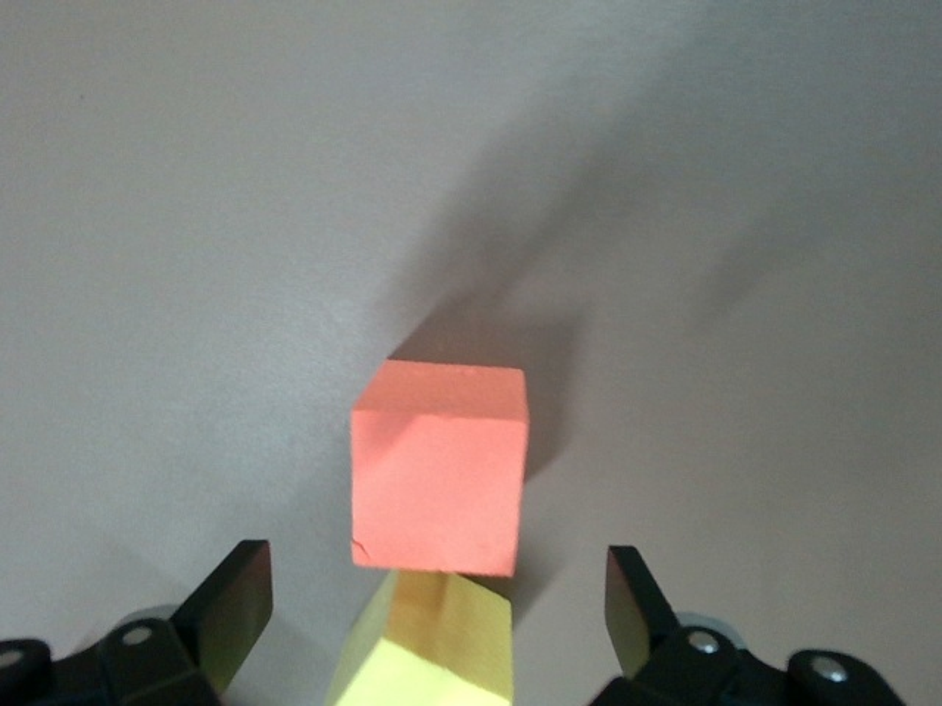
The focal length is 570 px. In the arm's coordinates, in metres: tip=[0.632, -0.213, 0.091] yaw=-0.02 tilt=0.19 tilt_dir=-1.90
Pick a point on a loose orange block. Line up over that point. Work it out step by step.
Loose orange block: pixel (440, 468)
Where the gripper would land: (451, 509)
Error right in the image ≈ -0.003 m
Error up in the image ≈ 0.016 m
Image right, in the arm's axes = (cos(yaw), sin(yaw)) = (cos(-0.02), sin(-0.02)) = (1.000, -0.020)
Image up, in the arm's axes = (-sin(yaw), cos(yaw)) = (0.020, 1.000)
Move = error right × image right + error up × image up = -0.003 × (1.000, -0.020) + 0.016 × (0.020, 1.000) = (-0.003, 0.016) m
New position = tip + move = (0.632, -0.213) + (-0.003, 0.016) = (0.629, -0.197) m
Distance to move = √((-0.003)² + 0.016²) = 0.016 m
Lined up to begin with (within 0.02 m)? 0.016 < 0.02, so yes
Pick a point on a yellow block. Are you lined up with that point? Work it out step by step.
Yellow block: pixel (431, 647)
Where the gripper would land: (451, 509)
Error right in the image ≈ -0.012 m
Error up in the image ≈ -0.068 m
Image right, in the arm's axes = (cos(yaw), sin(yaw)) = (cos(-0.02), sin(-0.02)) = (1.000, -0.020)
Image up, in the arm's axes = (-sin(yaw), cos(yaw)) = (0.020, 1.000)
Move = error right × image right + error up × image up = -0.012 × (1.000, -0.020) + (-0.068) × (0.020, 1.000) = (-0.013, -0.068) m
New position = tip + move = (0.632, -0.213) + (-0.013, -0.068) = (0.619, -0.281) m
Distance to move = √((-0.013)² + (-0.068)²) = 0.069 m
Lined up (within 0.02 m)? 0.069 ≥ 0.02, so no
